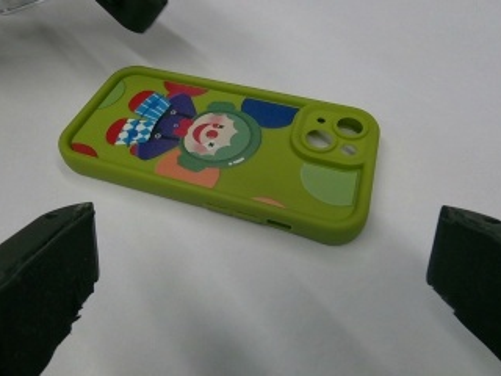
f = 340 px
Question: Need the green printed case's length.
Answer: It measures roughly 0.149 m.

Question: At what distance from the camera does the green printed case appear?
Answer: Around 0.161 m.

